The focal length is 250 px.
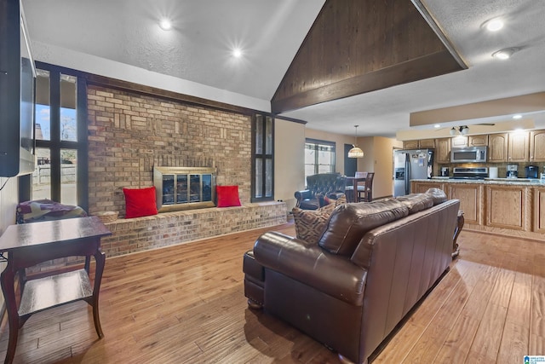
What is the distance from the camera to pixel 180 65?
392cm

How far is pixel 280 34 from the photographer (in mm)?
4027

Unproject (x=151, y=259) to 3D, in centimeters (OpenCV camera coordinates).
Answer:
(-154, 99, 317)

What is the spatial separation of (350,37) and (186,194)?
3680 millimetres

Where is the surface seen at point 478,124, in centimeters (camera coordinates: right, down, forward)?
(458, -129, 555)

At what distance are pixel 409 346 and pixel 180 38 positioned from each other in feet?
14.0

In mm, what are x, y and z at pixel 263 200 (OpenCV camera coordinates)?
(-196, 410, 5461)

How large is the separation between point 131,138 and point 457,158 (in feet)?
25.5

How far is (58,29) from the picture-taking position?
9.71 ft

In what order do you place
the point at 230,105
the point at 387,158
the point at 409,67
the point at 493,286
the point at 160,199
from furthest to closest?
the point at 387,158 > the point at 230,105 > the point at 160,199 > the point at 409,67 > the point at 493,286

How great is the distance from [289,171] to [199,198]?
7.78 feet

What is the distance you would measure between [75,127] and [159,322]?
9.28 feet

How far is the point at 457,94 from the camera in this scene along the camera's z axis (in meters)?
4.12

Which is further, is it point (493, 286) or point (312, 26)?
point (312, 26)

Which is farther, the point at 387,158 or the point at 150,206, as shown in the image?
the point at 387,158

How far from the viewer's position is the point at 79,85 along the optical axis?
3.26 m

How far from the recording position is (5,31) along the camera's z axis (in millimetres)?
1004

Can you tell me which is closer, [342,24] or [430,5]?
[430,5]

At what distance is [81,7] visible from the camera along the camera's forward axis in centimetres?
285

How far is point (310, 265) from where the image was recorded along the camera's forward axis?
154 cm

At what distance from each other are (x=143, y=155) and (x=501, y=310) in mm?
4473

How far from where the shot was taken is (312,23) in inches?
167

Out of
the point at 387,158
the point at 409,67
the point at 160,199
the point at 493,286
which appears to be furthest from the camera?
the point at 387,158
